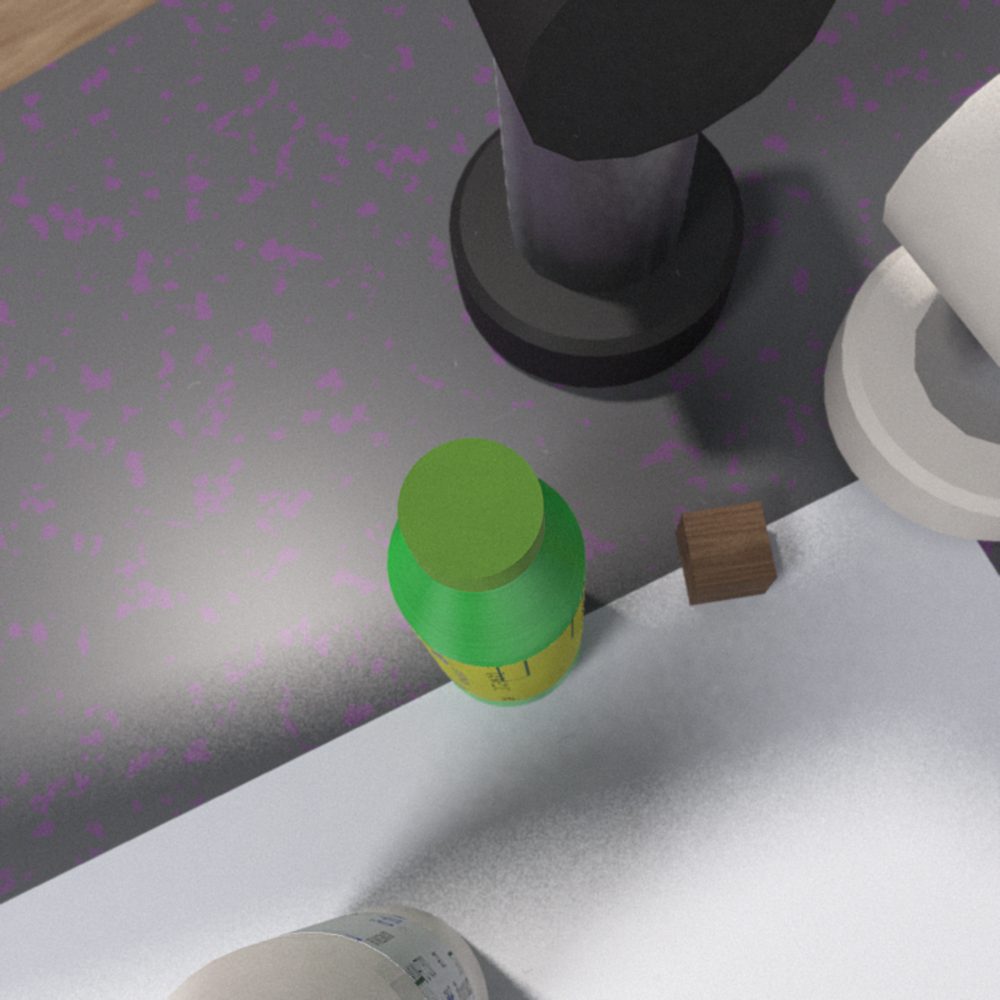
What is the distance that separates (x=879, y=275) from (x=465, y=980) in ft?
0.806

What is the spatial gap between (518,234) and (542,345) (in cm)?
3.6

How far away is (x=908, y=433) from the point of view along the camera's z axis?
1.158ft

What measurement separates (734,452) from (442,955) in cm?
18.8

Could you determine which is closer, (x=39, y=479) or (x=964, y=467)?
(x=964, y=467)

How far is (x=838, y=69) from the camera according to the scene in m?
0.431

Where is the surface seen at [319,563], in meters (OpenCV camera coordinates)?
(-0.061, 0.021, 0.389)

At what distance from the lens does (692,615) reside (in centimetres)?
37.6

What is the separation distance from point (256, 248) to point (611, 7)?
229 millimetres

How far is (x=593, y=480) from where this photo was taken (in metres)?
0.392

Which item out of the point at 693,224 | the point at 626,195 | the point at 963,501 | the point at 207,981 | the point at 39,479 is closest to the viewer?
the point at 207,981

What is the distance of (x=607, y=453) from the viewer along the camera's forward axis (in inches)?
15.52

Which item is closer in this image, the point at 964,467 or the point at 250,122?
the point at 964,467

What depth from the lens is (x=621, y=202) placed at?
0.321m

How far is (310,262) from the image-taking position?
422mm

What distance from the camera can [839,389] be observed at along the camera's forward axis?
0.371 meters

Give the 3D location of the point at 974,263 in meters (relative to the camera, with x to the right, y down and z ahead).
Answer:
(0.115, -0.058, 0.282)
